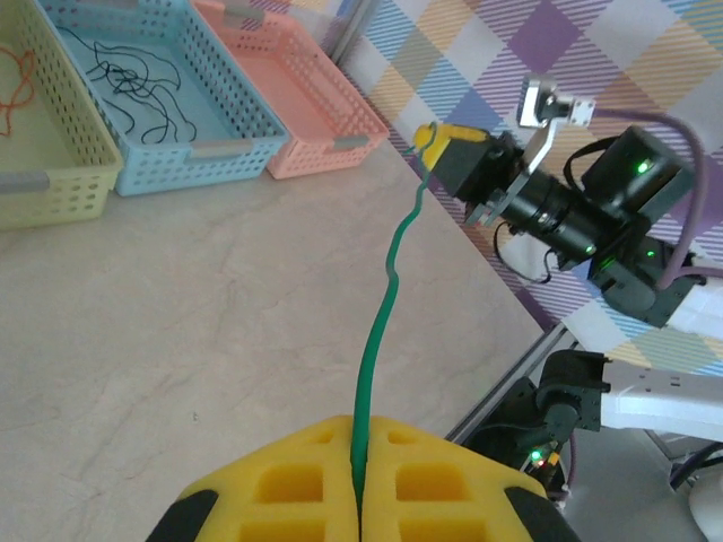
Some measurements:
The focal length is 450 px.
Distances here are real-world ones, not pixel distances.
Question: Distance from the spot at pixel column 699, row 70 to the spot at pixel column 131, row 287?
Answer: Approximately 77.9 cm

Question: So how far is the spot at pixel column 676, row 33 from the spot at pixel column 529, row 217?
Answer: Approximately 45.6 cm

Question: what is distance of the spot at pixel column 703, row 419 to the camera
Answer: Approximately 43.3 cm

